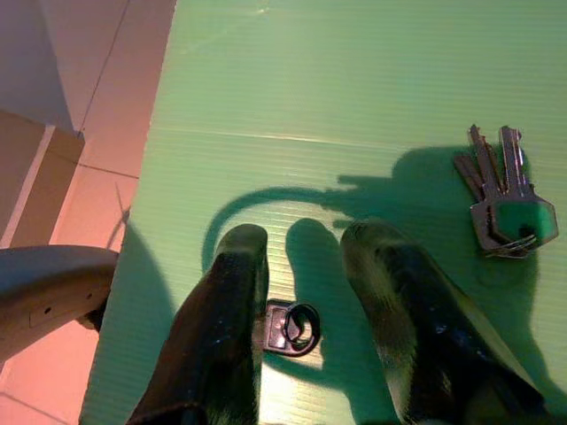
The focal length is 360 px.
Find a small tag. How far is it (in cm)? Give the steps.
Position in the image: (291, 326)
Opposite edges: (290, 356), (295, 304)
Apparent size = √((295 - 290)² + (356 - 304)²) = 52 px
Real size ≈ 1.8 cm
Depth = focal length · real size / apparent size = 360 · 1.8 / 52 = 12.5 cm
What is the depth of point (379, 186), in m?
0.145
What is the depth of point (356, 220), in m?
0.144
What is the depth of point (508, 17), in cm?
14.9
